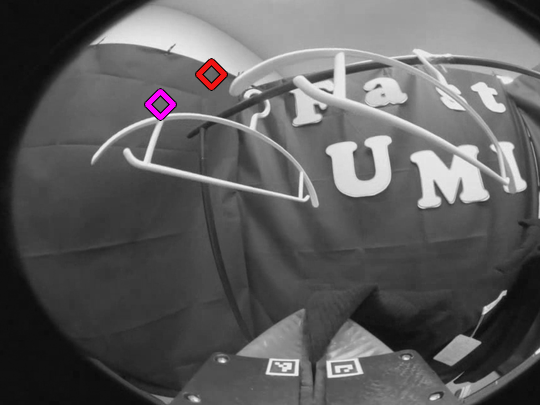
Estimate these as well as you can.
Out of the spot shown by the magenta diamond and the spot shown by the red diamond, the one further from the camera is the spot shown by the red diamond.
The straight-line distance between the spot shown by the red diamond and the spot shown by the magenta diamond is 21 inches.
